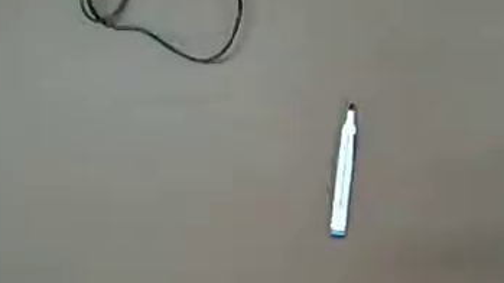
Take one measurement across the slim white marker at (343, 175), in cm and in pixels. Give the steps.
Physical size ≈ 13.8 cm
Opposite edges: (337, 237), (351, 104)
Size in the image = √((351 − 337)² + (237 − 104)²) = 134 px
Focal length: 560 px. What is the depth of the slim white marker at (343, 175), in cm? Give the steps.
Depth = focal length × physical size ÷ size in the image = 560 × 13.8 ÷ 134 = 57.7 cm
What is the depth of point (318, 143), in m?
0.575
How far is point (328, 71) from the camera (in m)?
0.564
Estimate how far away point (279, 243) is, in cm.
59.3
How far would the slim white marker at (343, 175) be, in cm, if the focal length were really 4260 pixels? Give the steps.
Depth = focal length × physical size ÷ size in the image = 4260 × 13.8 ÷ 134 = 438.7 cm
